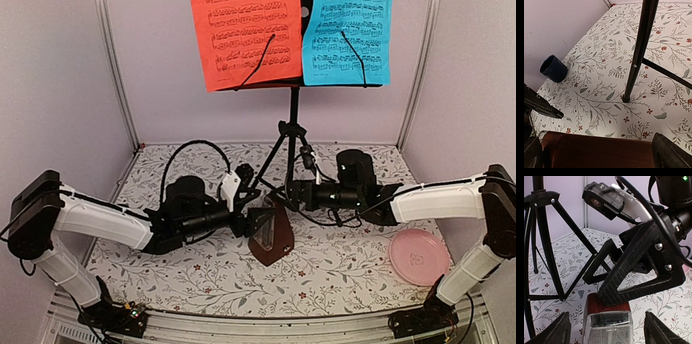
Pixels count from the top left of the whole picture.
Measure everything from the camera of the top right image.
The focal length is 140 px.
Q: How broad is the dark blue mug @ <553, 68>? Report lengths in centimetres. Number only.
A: 8.4
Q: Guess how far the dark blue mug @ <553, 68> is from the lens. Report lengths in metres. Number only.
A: 0.499
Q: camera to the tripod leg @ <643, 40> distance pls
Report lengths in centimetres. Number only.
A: 13.0
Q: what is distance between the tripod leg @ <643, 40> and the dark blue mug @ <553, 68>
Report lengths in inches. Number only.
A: 16.7
